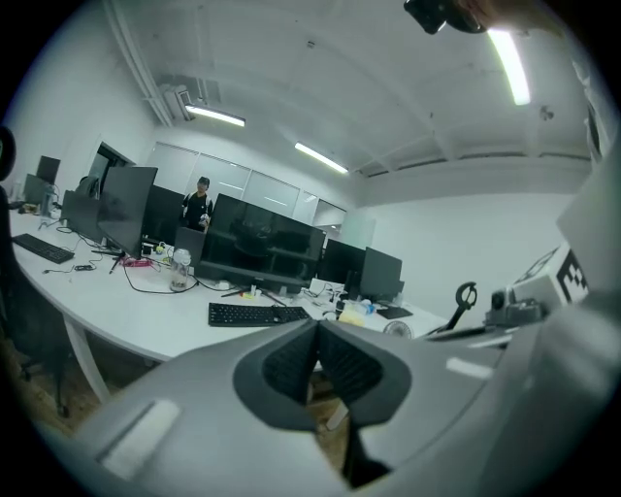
the point at column 325, row 260 observed depth	4.3 ft
the point at column 391, row 247 observed depth	9.3 ft
the point at column 179, row 211 observed depth	3.0 ft
the point at column 208, row 260 observed depth	2.1 ft
the point at column 312, row 135 observed depth	9.1 ft
the point at column 419, row 142 observed depth	7.0 ft
sensor-to-point at column 328, row 301 distance	3.5 ft
the point at column 325, row 260 to the point at column 179, row 211 straight line	4.3 ft
